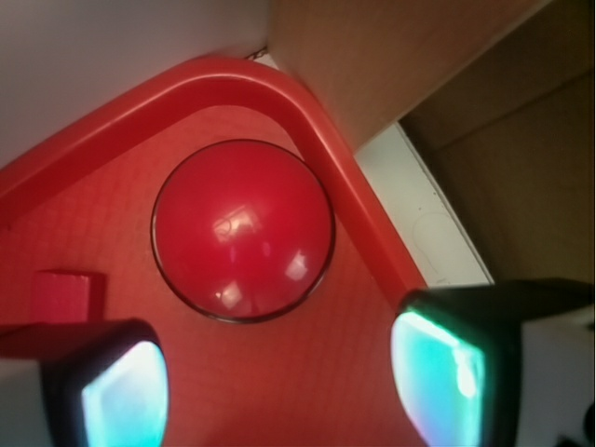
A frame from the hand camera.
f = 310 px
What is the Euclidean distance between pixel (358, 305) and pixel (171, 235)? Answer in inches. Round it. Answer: ~4 inches
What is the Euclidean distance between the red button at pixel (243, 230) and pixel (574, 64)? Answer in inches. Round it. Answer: ~5 inches
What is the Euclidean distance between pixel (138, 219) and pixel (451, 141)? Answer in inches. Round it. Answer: ~7 inches
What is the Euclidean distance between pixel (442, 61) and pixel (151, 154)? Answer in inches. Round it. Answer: ~5 inches
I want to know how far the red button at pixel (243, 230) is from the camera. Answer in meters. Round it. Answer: ~0.12 meters
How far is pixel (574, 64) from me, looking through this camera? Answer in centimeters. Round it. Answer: ~10 centimeters
